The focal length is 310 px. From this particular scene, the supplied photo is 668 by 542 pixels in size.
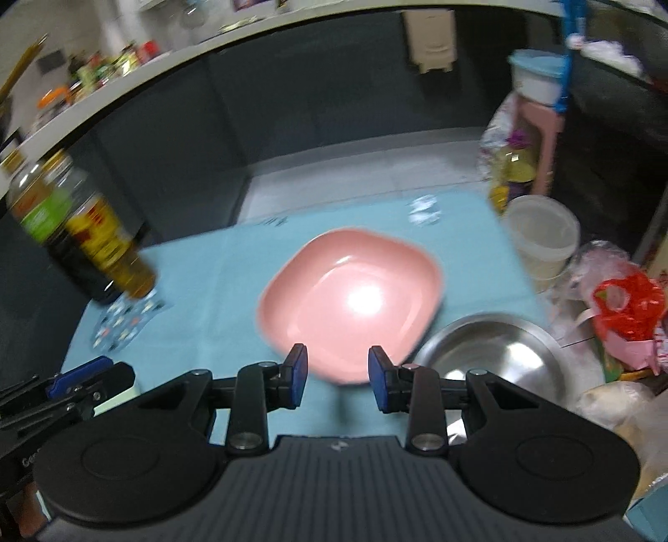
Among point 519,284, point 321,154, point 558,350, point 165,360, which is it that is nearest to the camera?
point 558,350

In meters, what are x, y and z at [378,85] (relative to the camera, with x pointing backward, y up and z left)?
(-1.200, 0.864, -0.187)

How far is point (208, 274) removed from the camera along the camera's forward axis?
0.36m

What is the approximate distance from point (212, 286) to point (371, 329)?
0.20 metres

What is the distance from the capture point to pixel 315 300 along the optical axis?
0.976 feet

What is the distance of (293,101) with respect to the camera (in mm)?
1260

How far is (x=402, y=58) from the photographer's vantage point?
1.09m

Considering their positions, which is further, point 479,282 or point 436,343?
point 479,282

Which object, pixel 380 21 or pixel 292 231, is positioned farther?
pixel 380 21

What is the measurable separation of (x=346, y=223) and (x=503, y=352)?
23.0cm

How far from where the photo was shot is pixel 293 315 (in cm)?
28.8

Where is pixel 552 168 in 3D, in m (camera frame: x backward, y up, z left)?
(-0.776, 0.350, -0.690)

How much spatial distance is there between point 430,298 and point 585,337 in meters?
0.80

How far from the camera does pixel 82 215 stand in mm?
260

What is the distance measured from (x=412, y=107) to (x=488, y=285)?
4.295 feet

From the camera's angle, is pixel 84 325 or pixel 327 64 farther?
pixel 327 64

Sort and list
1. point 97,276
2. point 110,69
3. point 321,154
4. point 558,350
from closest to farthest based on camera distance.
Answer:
1. point 558,350
2. point 97,276
3. point 110,69
4. point 321,154

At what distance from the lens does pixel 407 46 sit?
3.410 ft

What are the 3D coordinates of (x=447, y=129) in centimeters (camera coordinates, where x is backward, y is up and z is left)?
(-136.3, 74.0, -55.4)

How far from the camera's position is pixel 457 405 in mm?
85

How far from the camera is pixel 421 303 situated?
261 mm

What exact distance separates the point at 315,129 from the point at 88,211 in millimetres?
1299

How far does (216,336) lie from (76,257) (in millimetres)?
247
